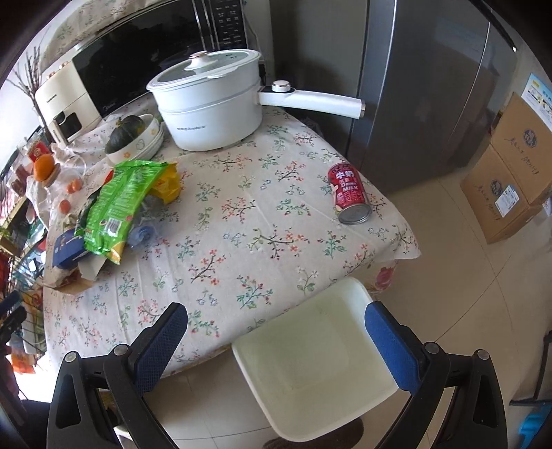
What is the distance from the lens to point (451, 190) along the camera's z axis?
712mm

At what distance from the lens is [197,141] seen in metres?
0.367

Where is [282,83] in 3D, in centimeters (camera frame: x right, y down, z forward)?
(1.0, -29.8, 31.6)

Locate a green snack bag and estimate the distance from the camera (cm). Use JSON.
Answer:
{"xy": [117, 204], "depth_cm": 26.0}

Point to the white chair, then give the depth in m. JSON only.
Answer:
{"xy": [311, 363], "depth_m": 0.474}

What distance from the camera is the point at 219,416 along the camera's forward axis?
429mm

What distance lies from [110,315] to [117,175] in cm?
24.7

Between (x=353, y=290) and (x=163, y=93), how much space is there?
47.2 centimetres

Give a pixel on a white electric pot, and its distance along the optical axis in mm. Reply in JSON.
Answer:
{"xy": [210, 104], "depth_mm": 298}

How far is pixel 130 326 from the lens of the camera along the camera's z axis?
25.3cm

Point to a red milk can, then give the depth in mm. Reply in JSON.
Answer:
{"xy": [350, 192], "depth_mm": 274}

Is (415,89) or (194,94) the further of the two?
(415,89)

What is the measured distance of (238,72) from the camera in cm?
27.0

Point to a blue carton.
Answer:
(67, 249)

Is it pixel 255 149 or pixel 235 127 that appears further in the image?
pixel 255 149

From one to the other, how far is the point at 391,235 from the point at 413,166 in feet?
1.497

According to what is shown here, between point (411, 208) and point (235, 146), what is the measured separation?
0.654 m

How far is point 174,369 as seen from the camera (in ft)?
0.795

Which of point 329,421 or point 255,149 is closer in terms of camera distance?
point 329,421

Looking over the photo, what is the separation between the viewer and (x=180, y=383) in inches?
18.50

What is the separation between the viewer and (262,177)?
1.190ft

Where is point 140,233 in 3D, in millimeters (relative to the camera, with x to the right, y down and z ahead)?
(-206, -15, 273)
